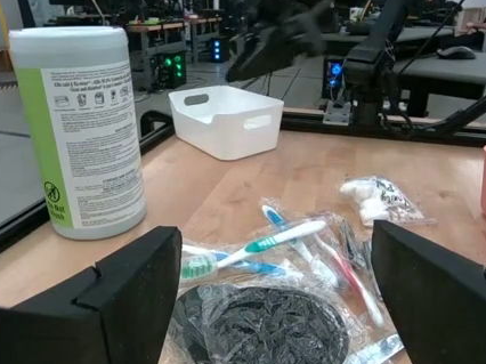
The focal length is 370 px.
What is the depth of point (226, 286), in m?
0.315
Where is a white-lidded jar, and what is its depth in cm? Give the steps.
Position in the image: (70, 59)
Opposite edges: (31, 137), (136, 125)
Span in the image = √((136 - 31)² + (137 - 125)²) = 106 px
Physical span ≈ 10.1 cm
Distance = focal length × physical span / span in the image = 370 × 10.1 / 106 = 35.3 cm
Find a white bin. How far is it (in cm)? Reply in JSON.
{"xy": [227, 118], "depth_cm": 57.3}
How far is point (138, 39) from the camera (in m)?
4.476
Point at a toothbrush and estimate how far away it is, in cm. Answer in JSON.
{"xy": [321, 271], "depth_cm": 33.2}
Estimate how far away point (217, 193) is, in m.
0.502
